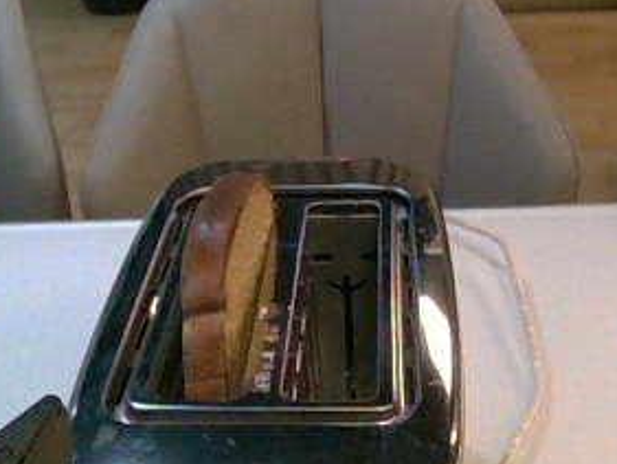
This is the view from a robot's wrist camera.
From the lens, the bread at (229, 282) is about 35.1 centimetres away.
Seen from the camera, the spot at pixel (304, 304) lies at a depth of 41.6 centimetres.
The spot at pixel (5, 47) lies at roughly 92.8 centimetres from the camera.
The distance from the camera to the spot at pixel (521, 350) is 61.9 centimetres.
The camera's distance to the spot at pixel (492, 144) comes out to 88.4 centimetres.
The estimated depth of the spot at pixel (198, 293) from the camera is 34.5 centimetres.
